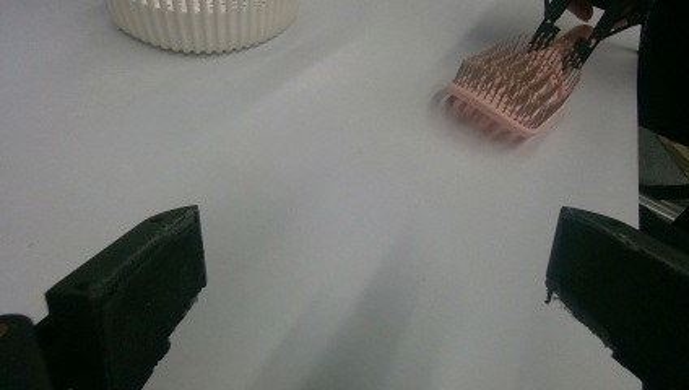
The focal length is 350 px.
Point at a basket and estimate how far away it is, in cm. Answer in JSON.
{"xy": [190, 26], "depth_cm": 22.7}
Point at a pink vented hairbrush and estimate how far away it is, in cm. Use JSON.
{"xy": [512, 85], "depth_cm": 26.7}
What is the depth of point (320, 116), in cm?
23.6
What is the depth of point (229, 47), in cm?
25.2
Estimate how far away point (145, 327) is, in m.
0.065
